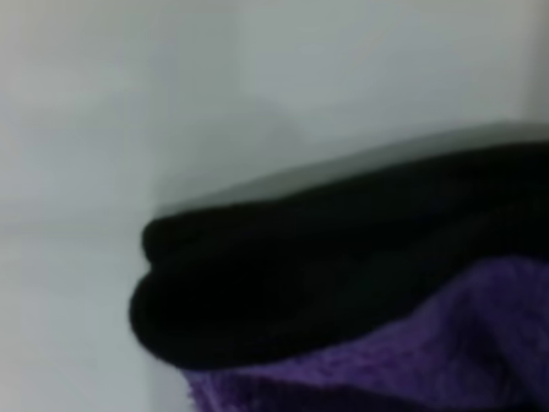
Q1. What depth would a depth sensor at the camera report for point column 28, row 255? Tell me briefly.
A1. 12.4 cm or so.

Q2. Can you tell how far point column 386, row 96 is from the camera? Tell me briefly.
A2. Roughly 11.4 cm from the viewpoint.

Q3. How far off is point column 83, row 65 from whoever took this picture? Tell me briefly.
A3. Looks like 11.4 cm.

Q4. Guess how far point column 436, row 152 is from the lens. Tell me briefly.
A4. That's 12.1 cm.

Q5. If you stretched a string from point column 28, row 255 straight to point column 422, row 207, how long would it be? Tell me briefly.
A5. Best guess: 6.6 cm.

